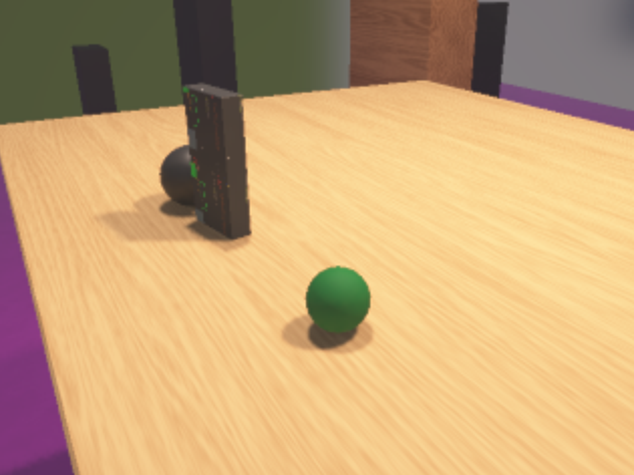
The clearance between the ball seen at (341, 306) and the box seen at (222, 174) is 131 mm.
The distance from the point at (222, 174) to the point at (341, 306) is 177 mm.
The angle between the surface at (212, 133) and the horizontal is 90°.
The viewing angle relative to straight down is 65°.
